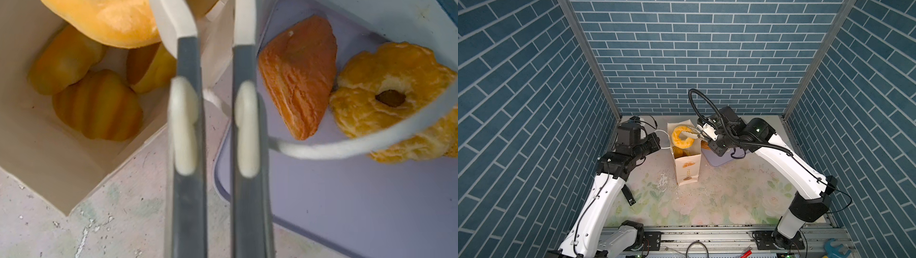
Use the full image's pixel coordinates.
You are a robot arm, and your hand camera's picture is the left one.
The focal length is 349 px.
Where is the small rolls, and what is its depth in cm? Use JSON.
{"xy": [98, 104], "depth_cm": 35.2}
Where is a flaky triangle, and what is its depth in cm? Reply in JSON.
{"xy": [299, 75], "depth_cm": 40.3}
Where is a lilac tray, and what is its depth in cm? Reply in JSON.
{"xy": [379, 225], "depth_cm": 44.3}
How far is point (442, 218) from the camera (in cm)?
46.5
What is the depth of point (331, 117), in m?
0.450
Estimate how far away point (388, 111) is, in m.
0.405
